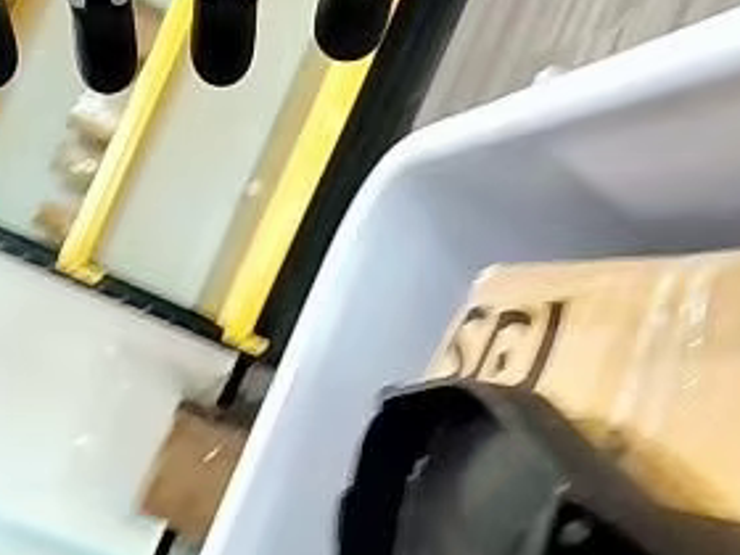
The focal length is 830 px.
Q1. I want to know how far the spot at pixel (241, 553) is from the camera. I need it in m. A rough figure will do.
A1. approx. 0.27 m

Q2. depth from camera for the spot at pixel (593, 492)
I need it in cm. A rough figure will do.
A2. approx. 12 cm

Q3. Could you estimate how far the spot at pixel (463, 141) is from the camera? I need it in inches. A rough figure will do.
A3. approx. 10 in

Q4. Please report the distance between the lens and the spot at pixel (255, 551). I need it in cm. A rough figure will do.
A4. approx. 27 cm

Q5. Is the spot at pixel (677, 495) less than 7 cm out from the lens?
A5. no

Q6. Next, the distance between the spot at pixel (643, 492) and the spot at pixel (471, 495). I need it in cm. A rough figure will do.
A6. approx. 3 cm

